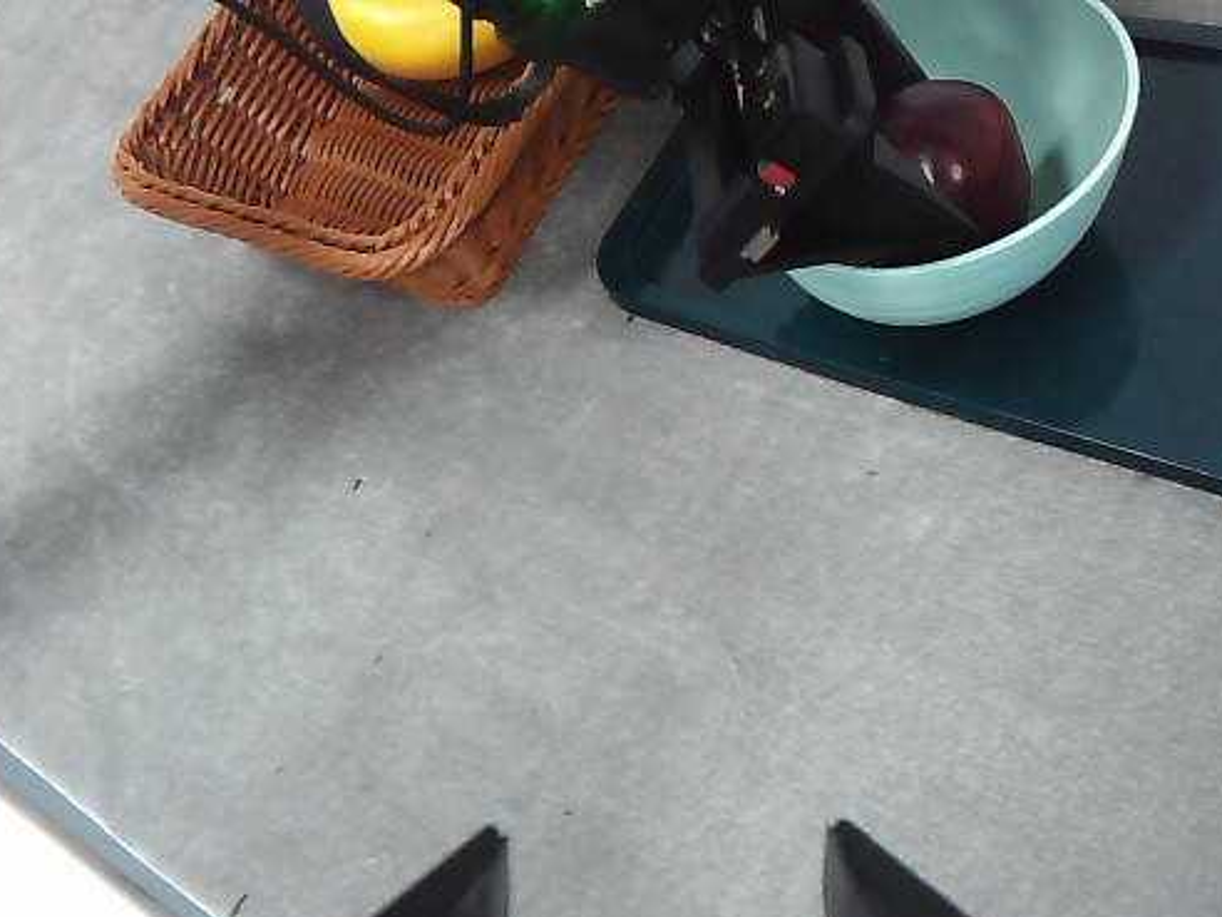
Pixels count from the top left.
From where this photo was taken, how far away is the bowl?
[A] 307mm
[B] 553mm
A
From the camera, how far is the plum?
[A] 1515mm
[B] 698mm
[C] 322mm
C
